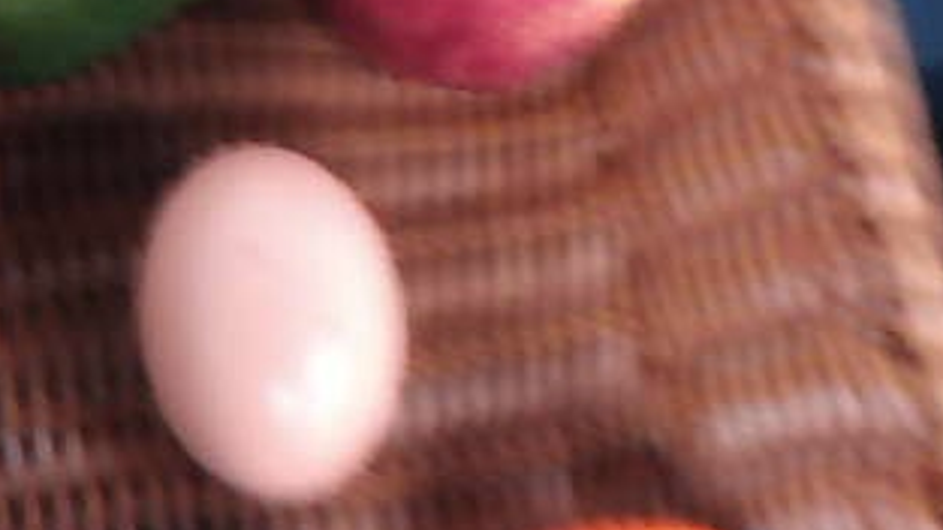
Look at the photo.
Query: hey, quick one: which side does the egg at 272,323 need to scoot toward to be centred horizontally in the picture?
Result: Right
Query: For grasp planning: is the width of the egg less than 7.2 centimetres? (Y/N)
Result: Y
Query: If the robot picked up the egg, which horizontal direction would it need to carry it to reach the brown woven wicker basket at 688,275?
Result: Right
